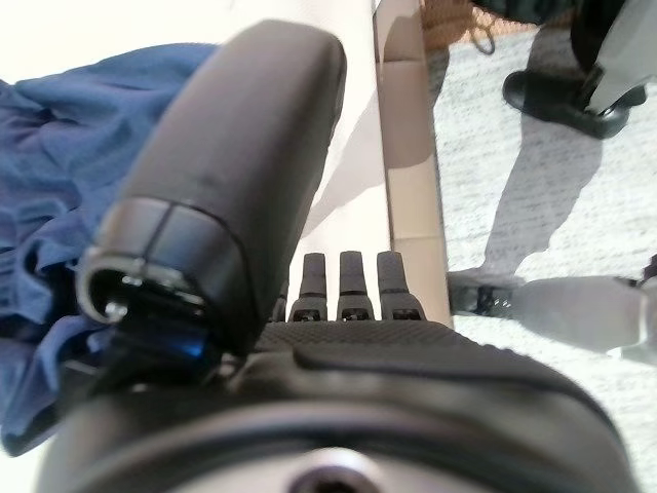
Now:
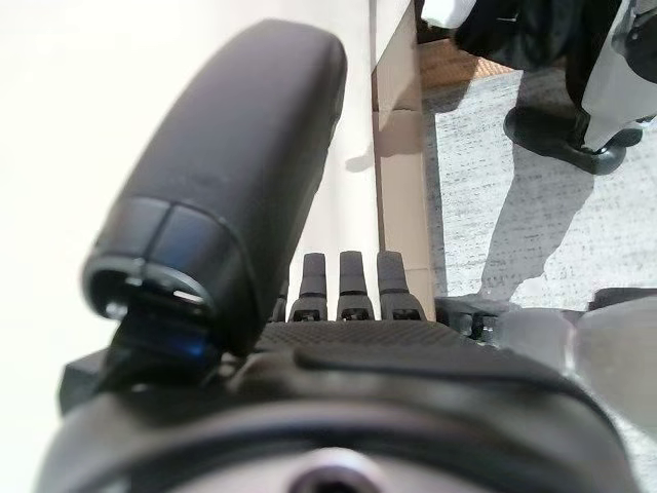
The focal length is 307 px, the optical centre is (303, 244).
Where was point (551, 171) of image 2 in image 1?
[553, 136]
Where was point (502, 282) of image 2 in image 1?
[504, 255]
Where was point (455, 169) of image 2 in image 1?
[453, 138]
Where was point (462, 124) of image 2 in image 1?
[459, 90]
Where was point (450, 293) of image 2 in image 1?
[451, 268]
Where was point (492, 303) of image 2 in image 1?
[495, 277]
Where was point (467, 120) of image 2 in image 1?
[464, 85]
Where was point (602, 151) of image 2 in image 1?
[606, 113]
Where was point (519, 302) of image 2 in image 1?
[523, 274]
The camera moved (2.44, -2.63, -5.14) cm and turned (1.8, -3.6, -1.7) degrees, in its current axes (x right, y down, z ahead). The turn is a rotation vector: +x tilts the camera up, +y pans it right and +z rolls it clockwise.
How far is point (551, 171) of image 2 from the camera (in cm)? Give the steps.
Same point in image 1: (553, 136)
Lens distortion: small
Corrected for the turn = (553, 136) rotated by (-1.8, 3.6, 1.7) degrees = (587, 149)
Disparity in x = 587 - 551 = 36 px
Pixels from centre = 587 - 303 = 284 px
Depth = (focal length * move right - pixels from centre * move ahead) / disparity = (307 * 2.44 - 284 * (-5.14)) / 36 = (749.08 - (-1459.76)) / 36 = 2208.84 / 36 = 61.4 cm
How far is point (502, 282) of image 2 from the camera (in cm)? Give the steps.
Same point in image 1: (504, 255)
Lens distortion: small
Corrected for the turn = (504, 255) rotated by (-1.8, 3.6, 1.7) degrees = (533, 272)
Disparity in x = 533 - 502 = 31 px
Pixels from centre = 533 - 303 = 230 px
Depth = (focal length * move right - pixels from centre * move ahead) / disparity = (307 * 2.44 - 230 * (-5.14)) / 31 = (749.08 - (-1182.2)) / 31 = 1931.28 / 31 = 62.3 cm
